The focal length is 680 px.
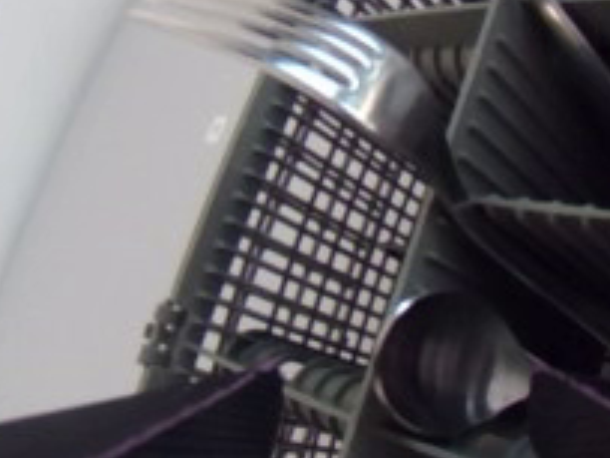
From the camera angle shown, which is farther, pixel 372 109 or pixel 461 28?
pixel 461 28

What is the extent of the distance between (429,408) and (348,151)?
0.317ft

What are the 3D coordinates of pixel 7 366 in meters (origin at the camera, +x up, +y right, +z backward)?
(-0.117, -0.259, -0.538)

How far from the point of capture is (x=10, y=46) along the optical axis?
589mm

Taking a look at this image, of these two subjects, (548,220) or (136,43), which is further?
(136,43)

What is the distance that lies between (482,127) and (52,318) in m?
0.442

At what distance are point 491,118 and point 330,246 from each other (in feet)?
0.261

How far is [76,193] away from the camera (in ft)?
1.817

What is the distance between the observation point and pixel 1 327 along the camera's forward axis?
0.574 m

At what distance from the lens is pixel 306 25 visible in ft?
0.422

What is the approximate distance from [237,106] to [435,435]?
1.039 ft

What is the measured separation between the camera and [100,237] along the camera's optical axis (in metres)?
0.489

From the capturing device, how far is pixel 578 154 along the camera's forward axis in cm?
16.1

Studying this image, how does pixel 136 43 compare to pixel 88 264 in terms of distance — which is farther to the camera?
pixel 136 43

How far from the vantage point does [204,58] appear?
480 millimetres

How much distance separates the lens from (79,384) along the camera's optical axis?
0.440 m

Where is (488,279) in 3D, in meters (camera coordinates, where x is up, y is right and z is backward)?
(-0.012, 0.043, -0.156)

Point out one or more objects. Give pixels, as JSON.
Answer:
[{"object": "spoon", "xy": [450, 357]}]
